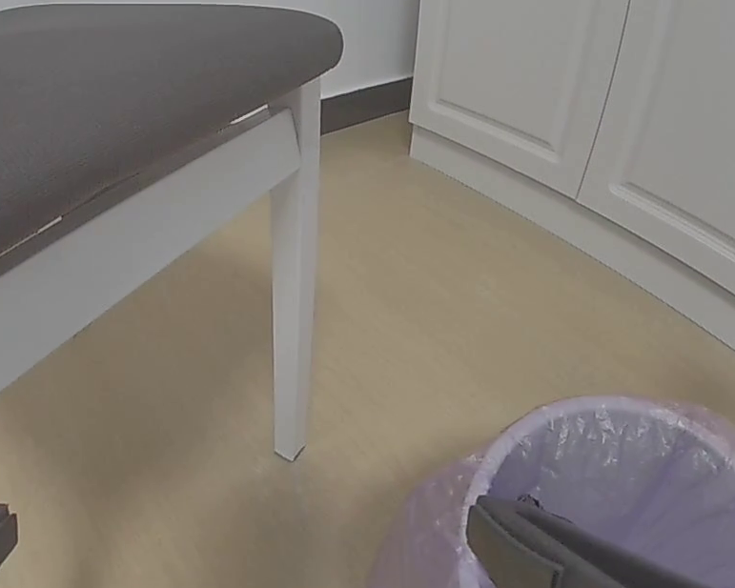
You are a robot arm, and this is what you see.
<question>Give me the depth of point 626,98. Use a full sentence.</question>
<answer>The depth of point 626,98 is 71.2cm.</answer>
<question>How much distance separates the camera from point 434,385? Use a full sentence.</question>
<answer>The distance between the lens and point 434,385 is 63.2cm.</answer>
<question>Straight-line distance, point 213,216 to point 170,91? Use a full sentence.</question>
<answer>In the real scene, point 213,216 and point 170,91 are separated by 8.9cm, point to point.</answer>
<question>For this photo, is point 213,216 or point 48,251 closer to the camera? Use a full sentence.</question>
<answer>From the camera's viewpoint, the closer of point 213,216 and point 48,251 is point 48,251.</answer>
